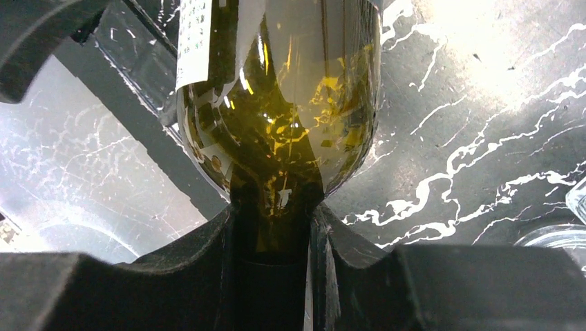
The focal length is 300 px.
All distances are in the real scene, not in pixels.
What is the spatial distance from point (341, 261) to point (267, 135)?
0.043 m

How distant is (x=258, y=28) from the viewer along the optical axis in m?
0.085

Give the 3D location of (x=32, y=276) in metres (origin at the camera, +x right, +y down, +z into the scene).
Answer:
(-0.027, 0.011, 0.031)

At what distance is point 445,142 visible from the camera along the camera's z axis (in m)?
0.266

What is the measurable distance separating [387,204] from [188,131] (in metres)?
0.247

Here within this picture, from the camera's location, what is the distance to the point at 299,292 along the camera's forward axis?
0.371 ft

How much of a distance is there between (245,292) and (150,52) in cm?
30.4

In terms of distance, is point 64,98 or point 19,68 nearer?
point 19,68

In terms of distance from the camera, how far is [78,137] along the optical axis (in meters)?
0.406

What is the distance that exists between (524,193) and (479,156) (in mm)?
52

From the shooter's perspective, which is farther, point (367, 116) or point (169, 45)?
point (169, 45)

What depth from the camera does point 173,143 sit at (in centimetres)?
35.7

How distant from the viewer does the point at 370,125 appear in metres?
0.105

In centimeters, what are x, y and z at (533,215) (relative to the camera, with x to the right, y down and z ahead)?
(21.6, 4.2, 26.7)

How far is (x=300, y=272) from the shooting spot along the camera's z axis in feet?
0.370

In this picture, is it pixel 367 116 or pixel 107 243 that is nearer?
pixel 367 116

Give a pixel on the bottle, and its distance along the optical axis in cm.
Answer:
[276,103], 8.8 cm

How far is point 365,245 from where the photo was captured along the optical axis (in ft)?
0.282
